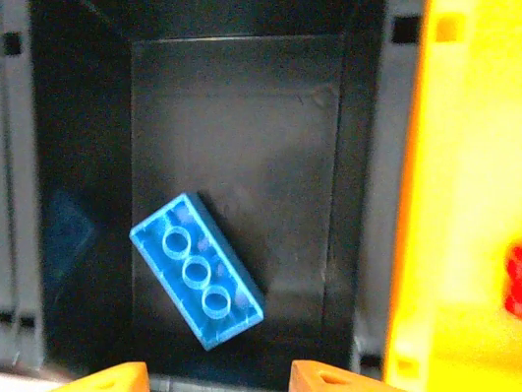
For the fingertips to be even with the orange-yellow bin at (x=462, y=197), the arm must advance 9.1 cm.
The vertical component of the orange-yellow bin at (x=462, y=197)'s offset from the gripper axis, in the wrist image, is 1.4 cm up.
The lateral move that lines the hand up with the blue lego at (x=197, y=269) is 0.8 cm to the left.
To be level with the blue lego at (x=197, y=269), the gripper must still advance 8.4 cm.
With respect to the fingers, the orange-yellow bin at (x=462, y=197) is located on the right.
